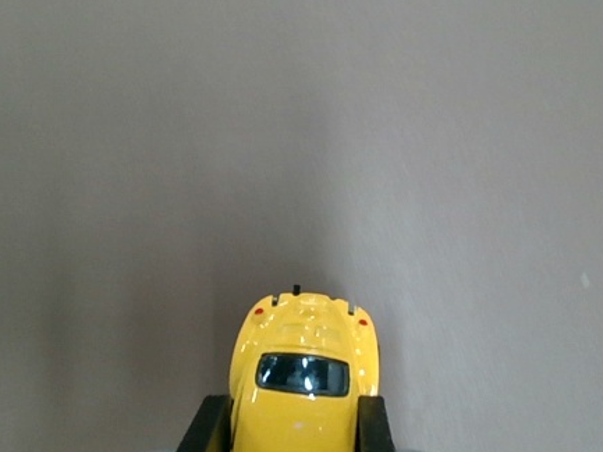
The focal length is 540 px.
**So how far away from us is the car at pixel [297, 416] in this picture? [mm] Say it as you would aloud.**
One hundred forty-four millimetres

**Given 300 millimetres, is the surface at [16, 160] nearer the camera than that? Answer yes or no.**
Yes

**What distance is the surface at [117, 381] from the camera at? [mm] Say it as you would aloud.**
Two hundred four millimetres

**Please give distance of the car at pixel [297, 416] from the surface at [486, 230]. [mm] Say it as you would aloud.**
One hundred six millimetres

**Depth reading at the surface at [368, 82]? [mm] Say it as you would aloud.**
Two hundred seven millimetres

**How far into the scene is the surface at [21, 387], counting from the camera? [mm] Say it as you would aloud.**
Two hundred five millimetres

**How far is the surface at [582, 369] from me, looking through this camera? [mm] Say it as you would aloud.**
Two hundred one millimetres

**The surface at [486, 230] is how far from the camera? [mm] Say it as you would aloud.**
Two hundred five millimetres

